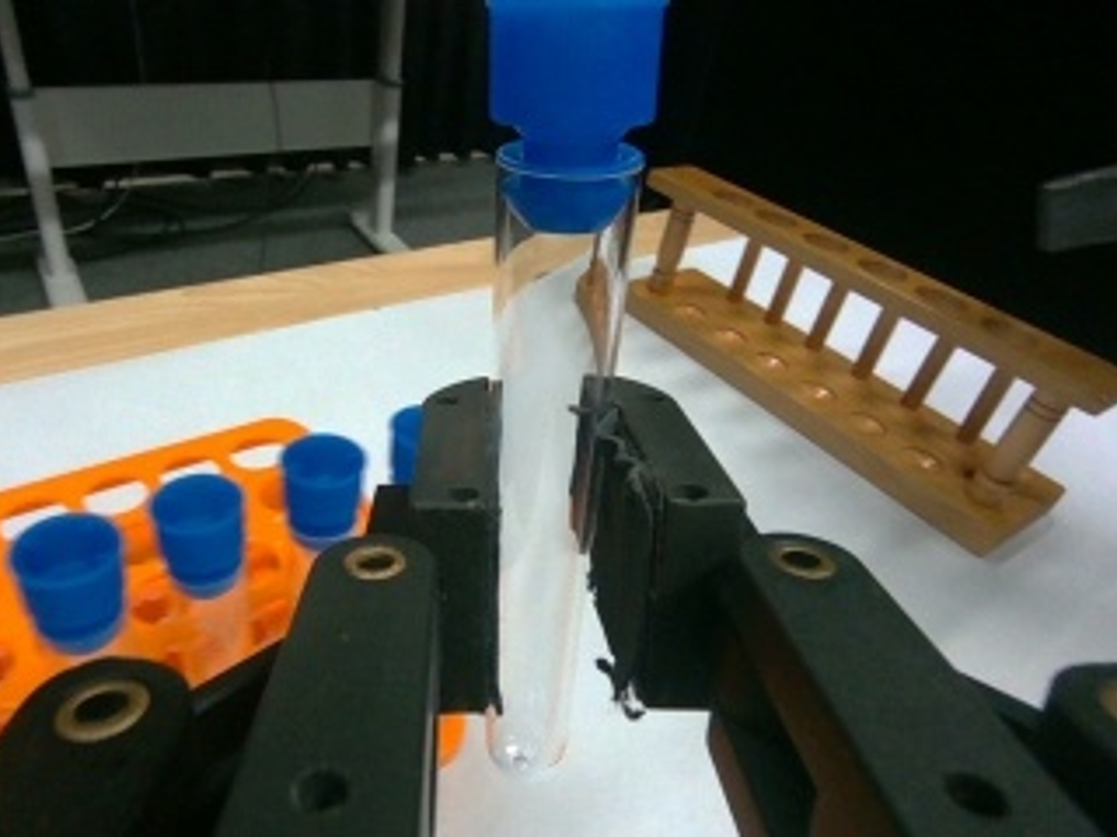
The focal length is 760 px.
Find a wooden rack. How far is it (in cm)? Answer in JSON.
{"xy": [961, 479], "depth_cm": 34.5}
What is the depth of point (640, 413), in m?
0.089
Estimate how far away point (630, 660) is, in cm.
8.2
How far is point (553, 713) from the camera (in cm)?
10.2
